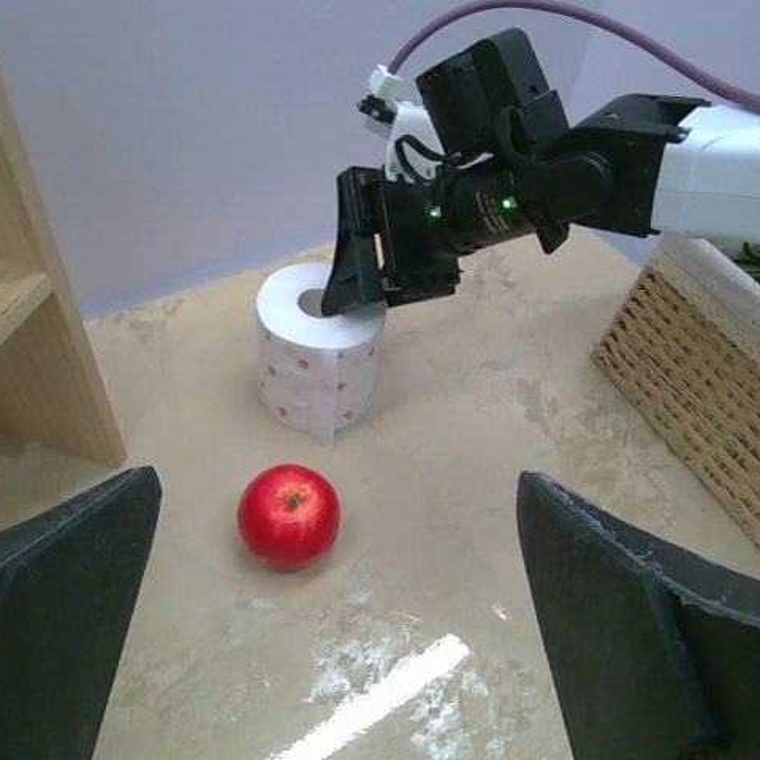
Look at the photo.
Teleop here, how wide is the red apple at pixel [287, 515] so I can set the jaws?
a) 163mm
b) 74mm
b
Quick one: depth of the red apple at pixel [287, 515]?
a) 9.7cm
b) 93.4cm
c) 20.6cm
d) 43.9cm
d
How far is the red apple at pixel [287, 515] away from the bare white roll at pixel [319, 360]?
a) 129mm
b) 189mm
a
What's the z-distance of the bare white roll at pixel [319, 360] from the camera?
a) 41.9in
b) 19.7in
b
